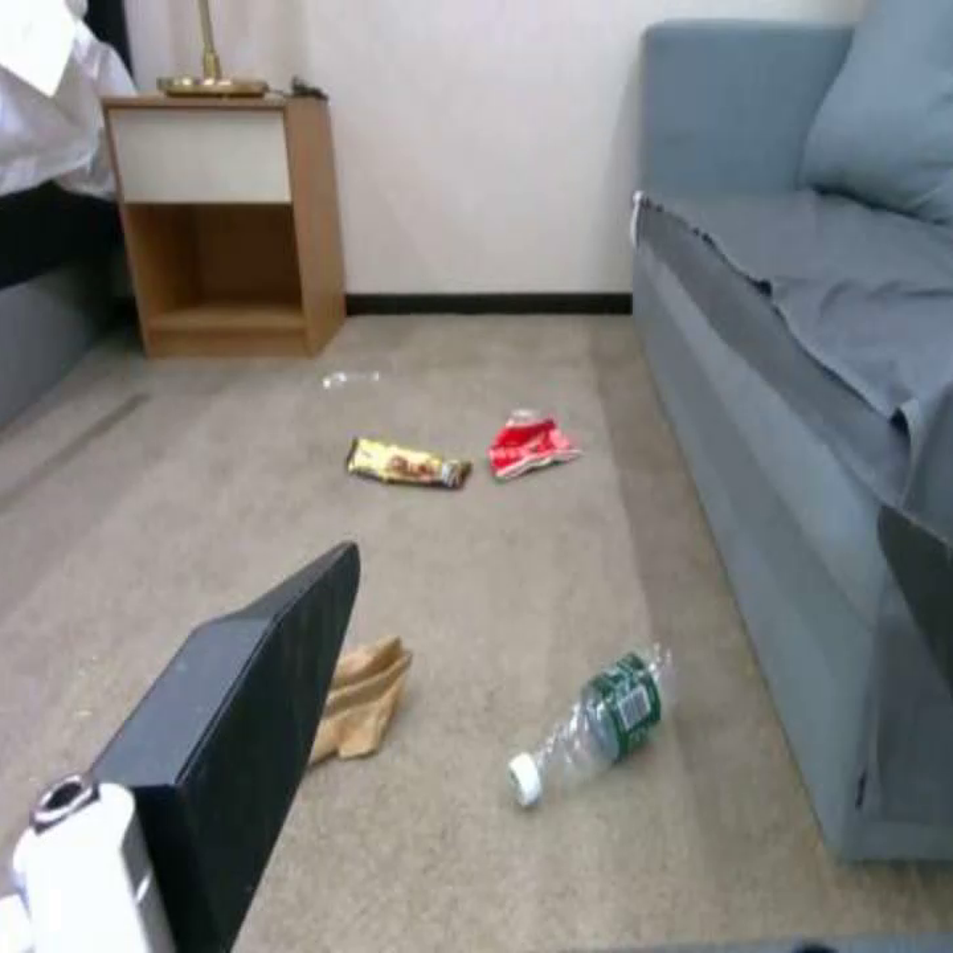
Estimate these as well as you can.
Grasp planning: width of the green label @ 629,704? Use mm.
52mm
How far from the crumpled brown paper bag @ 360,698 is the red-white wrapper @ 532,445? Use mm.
553mm
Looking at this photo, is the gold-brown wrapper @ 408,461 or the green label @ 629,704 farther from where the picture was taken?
the gold-brown wrapper
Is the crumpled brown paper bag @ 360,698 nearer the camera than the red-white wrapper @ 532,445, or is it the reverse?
the crumpled brown paper bag
